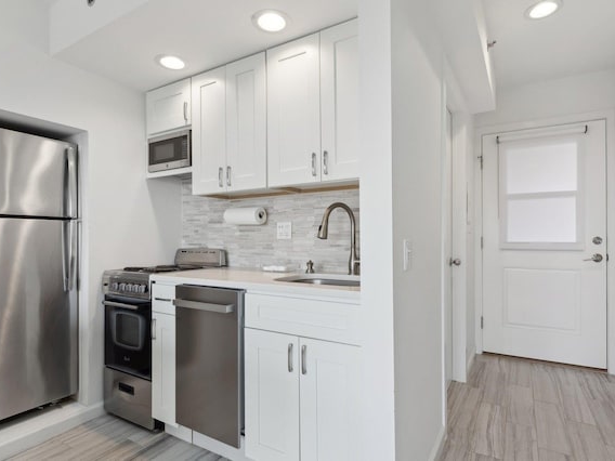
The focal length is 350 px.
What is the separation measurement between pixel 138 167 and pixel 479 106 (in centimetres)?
276

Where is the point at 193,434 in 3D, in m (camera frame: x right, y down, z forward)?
(-0.63, 1.13, 1.94)

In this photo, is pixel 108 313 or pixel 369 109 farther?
pixel 108 313

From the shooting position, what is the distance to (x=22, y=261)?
6.64 feet

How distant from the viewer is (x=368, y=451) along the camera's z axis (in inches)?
47.1

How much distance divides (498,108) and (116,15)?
10.1ft

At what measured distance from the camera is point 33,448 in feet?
6.34

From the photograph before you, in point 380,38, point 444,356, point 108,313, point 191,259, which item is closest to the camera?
point 380,38

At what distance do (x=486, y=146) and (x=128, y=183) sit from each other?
122 inches

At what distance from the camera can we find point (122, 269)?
2.37 m

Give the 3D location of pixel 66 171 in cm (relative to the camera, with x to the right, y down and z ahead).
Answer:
(-150, -37, 222)

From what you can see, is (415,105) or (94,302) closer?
(415,105)

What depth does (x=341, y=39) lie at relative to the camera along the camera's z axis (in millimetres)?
1771

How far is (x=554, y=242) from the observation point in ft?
9.67

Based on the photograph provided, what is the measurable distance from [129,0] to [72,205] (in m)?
1.25

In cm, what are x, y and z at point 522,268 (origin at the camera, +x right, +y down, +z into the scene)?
(198, 35, 310)

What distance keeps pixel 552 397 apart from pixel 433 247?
5.43ft

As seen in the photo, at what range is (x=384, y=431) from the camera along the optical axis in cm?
116

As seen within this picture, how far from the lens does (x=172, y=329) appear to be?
194 centimetres

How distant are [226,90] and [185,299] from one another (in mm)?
1315

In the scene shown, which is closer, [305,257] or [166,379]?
[166,379]

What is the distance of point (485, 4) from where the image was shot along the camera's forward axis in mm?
1970

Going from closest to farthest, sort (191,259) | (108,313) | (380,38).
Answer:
(380,38) → (108,313) → (191,259)
